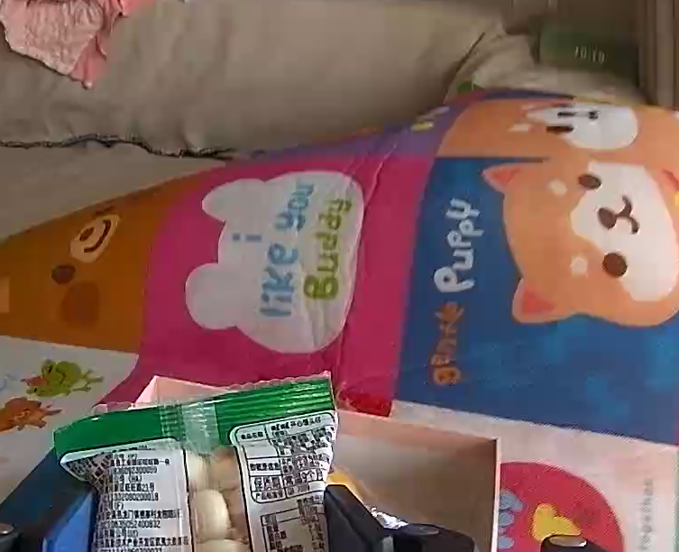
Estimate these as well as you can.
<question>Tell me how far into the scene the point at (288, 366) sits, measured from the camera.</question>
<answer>471 mm</answer>
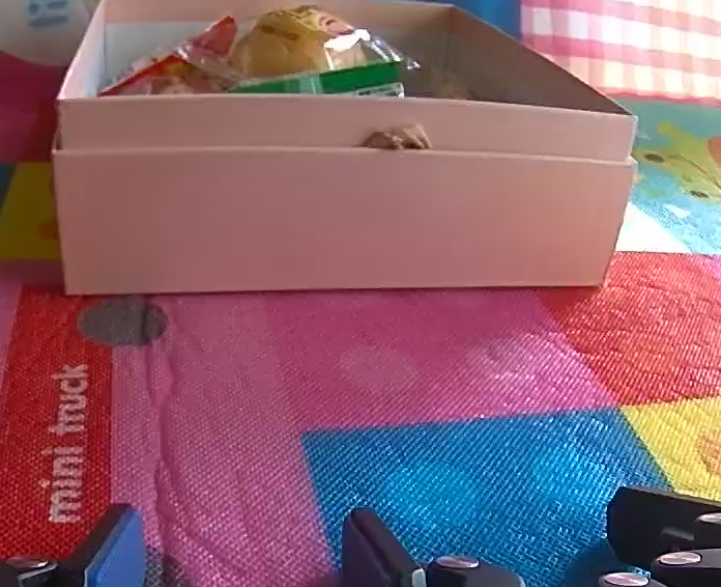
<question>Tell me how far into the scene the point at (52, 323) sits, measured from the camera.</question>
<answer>229 mm</answer>
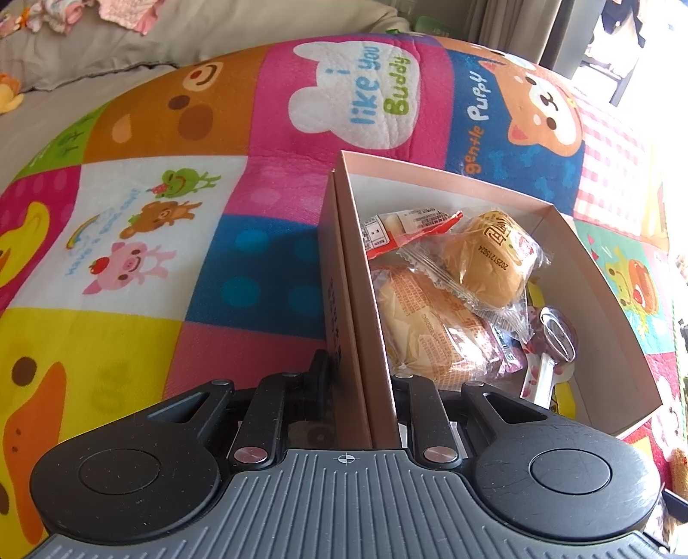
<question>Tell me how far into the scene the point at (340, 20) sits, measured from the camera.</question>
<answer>643 mm</answer>
